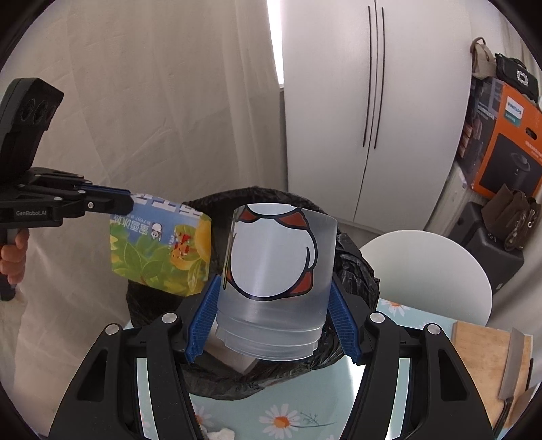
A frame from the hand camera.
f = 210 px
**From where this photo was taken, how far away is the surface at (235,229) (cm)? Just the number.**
9.4

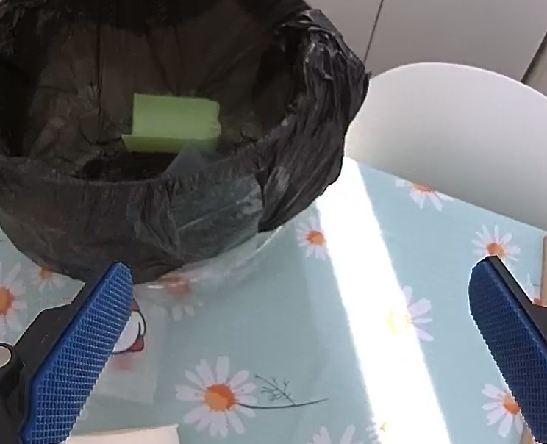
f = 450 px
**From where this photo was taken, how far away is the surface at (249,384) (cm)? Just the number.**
33.1

